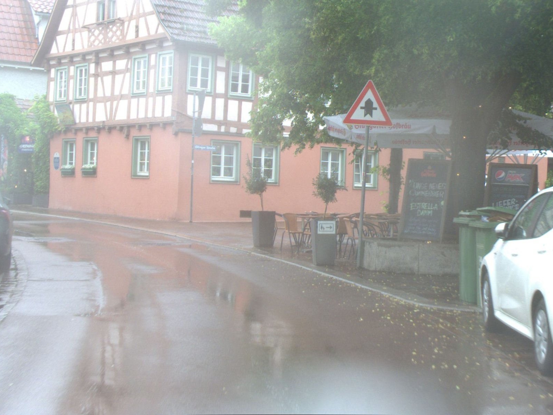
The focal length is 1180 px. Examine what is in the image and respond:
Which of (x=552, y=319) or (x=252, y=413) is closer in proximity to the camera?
(x=252, y=413)

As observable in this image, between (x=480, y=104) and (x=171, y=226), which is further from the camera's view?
(x=171, y=226)

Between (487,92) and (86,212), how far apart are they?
78.3ft

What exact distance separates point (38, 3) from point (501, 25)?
124 ft

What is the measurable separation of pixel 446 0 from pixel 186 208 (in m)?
21.1

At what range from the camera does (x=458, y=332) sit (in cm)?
1171

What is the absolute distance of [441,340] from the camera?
11241mm

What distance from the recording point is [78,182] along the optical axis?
136 feet

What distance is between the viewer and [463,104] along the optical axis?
63.7ft

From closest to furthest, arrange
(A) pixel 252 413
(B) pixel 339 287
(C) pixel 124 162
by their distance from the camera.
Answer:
(A) pixel 252 413 < (B) pixel 339 287 < (C) pixel 124 162

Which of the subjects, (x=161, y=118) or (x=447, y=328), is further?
(x=161, y=118)

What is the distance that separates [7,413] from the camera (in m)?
7.57

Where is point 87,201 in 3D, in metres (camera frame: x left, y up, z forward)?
(6.52, 0.21, 40.95)

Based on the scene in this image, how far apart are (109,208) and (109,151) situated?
6.28 feet

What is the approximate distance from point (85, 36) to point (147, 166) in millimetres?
5912

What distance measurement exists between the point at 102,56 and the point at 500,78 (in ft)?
81.8

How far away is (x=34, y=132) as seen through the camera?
44434mm

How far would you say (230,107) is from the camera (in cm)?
3636

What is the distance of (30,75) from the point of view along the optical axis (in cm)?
5011

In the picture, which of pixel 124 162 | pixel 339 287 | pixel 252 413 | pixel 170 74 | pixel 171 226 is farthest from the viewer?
pixel 124 162

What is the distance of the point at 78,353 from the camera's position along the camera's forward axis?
1008 cm

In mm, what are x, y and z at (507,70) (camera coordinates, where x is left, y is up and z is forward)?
(-3320, 1958, 16975)

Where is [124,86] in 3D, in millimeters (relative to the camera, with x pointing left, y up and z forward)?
(4947, 3911, 38583)
